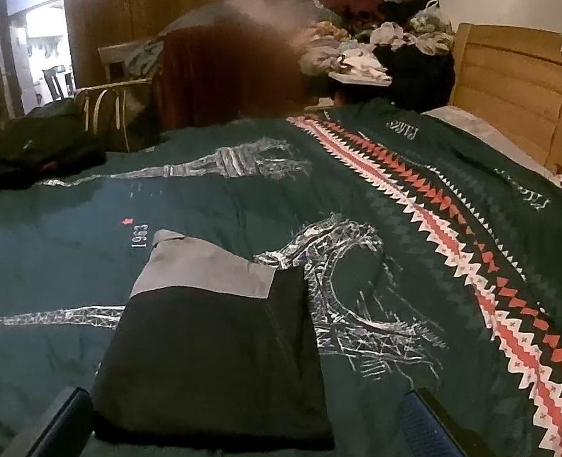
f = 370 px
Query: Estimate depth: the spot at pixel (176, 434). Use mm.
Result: About 313 mm.
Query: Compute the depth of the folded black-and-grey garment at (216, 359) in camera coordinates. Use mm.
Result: 388 mm.
